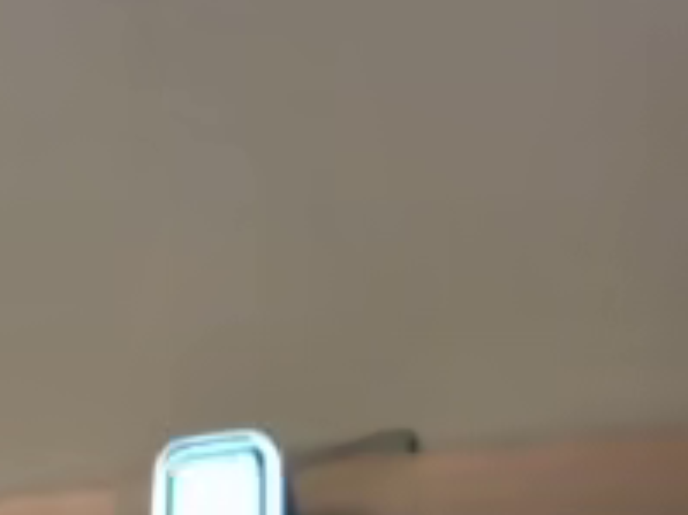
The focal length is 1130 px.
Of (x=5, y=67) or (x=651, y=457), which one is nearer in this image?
(x=5, y=67)

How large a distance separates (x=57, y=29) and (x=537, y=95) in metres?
0.28

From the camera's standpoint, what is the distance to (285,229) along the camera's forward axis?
0.74 meters

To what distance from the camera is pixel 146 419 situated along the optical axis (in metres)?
0.84

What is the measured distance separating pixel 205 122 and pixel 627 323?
0.30 metres

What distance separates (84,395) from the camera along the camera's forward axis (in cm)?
83.4

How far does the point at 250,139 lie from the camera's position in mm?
707

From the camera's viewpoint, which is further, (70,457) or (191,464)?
(70,457)

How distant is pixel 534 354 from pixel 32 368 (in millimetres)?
359

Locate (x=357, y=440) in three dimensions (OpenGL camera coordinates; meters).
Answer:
(0.008, -0.136, -0.843)

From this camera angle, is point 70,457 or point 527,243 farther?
point 70,457

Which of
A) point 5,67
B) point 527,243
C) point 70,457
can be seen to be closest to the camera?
point 5,67

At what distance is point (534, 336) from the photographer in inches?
30.68

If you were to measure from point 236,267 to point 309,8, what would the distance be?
18.6 centimetres

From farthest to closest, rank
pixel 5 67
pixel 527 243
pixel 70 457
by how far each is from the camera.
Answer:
pixel 70 457, pixel 527 243, pixel 5 67

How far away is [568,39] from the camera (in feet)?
2.17

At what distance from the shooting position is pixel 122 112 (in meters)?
0.70

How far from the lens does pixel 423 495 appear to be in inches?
31.75

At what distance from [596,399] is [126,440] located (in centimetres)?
34.3

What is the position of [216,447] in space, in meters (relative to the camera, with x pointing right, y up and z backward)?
(-0.088, -0.130, -0.761)

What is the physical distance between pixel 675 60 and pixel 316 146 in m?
0.20

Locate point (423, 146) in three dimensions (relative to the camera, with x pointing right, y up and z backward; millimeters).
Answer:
(43, 64, -703)

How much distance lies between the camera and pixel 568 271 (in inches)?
29.41
